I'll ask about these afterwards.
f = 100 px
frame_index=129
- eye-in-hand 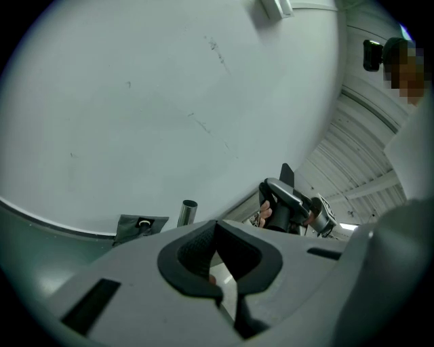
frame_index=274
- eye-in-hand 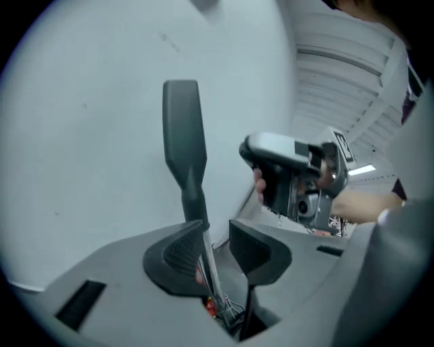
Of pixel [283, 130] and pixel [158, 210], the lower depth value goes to pixel [158, 210].
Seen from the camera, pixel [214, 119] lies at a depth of 30.5 cm.
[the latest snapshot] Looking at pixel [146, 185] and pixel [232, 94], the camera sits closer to pixel [146, 185].
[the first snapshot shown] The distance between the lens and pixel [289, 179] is 25.3 cm.
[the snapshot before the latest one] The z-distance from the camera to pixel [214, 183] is 52.6 cm.
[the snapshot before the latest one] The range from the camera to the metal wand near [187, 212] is 17.9 cm.
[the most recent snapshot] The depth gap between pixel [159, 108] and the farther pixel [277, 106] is 47.1 cm.
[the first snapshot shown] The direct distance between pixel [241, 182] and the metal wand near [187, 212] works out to 55.5 cm.
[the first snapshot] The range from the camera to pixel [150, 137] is 22.9 cm.
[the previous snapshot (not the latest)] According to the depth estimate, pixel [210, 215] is 88.1 cm from the camera.
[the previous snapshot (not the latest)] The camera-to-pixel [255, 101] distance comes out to 29.7 cm.
